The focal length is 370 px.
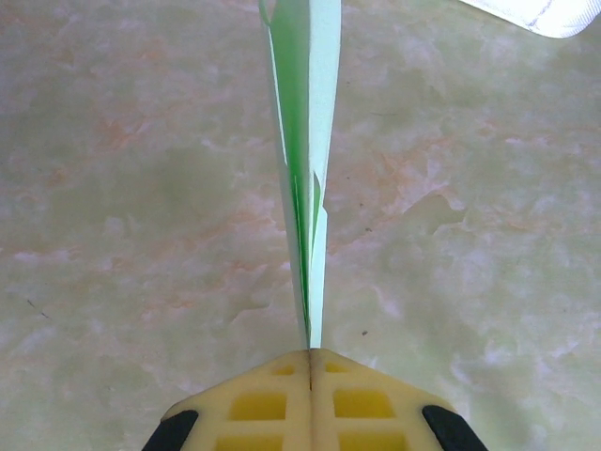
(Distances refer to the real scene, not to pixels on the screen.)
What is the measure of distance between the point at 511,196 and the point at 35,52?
38.6 cm

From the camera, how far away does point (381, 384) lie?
72 mm

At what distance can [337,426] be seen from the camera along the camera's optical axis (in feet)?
0.198

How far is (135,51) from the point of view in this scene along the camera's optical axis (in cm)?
28.8

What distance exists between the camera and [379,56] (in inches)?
11.98

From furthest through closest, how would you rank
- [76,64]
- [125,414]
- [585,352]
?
[76,64] > [585,352] > [125,414]

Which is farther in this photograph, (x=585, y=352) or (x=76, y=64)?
(x=76, y=64)

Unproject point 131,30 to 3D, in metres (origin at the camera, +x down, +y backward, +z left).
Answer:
(-0.158, -0.292, 0.138)

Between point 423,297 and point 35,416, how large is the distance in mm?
259

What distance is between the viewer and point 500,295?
0.857 ft

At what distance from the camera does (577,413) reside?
9.64 inches

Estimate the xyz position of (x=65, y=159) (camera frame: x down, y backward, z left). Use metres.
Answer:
(-0.048, -0.261, 0.172)

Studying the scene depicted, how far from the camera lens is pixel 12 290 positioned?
236mm

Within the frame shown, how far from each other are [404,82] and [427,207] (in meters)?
0.108

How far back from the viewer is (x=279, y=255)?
256 mm

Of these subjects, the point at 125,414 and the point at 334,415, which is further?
the point at 125,414

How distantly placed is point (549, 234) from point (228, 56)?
11.29 inches

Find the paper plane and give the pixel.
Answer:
[306,142]
